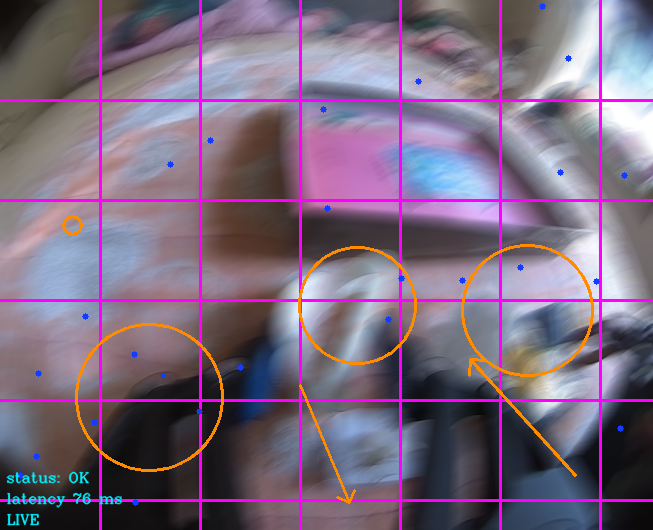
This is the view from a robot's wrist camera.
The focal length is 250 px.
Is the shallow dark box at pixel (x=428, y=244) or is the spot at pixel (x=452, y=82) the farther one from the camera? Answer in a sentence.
Of the shallow dark box at pixel (x=428, y=244) and the spot at pixel (x=452, y=82), the more distant from the viewpoint is the spot at pixel (x=452, y=82).

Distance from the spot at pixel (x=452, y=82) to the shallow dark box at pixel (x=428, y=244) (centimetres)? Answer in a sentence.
The actual distance between the shallow dark box at pixel (x=428, y=244) and the spot at pixel (x=452, y=82) is close to 92.6 centimeters.

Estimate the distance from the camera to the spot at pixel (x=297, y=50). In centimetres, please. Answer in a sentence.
The distance between the lens and the spot at pixel (x=297, y=50) is 58.8 centimeters.

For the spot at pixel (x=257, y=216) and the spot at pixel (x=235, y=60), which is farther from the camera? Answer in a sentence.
Of the pair the spot at pixel (x=257, y=216) and the spot at pixel (x=235, y=60), the one farther out is the spot at pixel (x=235, y=60).

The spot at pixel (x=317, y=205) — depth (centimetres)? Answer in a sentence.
From where the picture was taken, the spot at pixel (x=317, y=205) is about 17.3 centimeters away.

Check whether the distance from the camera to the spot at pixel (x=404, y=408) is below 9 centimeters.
yes

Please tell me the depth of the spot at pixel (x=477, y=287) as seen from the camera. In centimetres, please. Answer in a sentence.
From the lens, the spot at pixel (x=477, y=287) is about 15.4 centimeters away.

